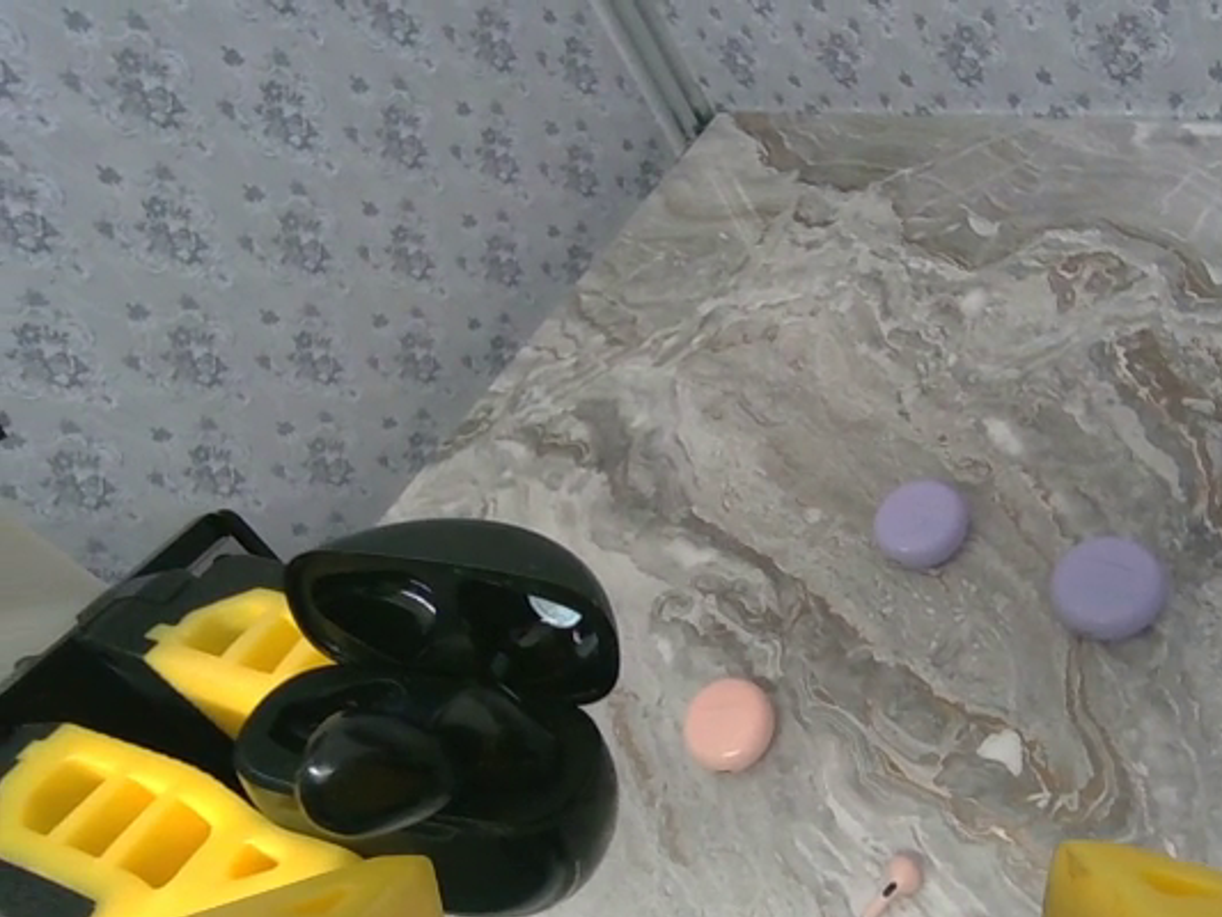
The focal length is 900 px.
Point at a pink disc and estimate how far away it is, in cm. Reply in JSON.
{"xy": [732, 716], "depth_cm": 45.2}
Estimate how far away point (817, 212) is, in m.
0.679
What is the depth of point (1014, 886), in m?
0.370
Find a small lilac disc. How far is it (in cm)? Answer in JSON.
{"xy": [920, 526], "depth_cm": 46.3}
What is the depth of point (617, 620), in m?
0.547
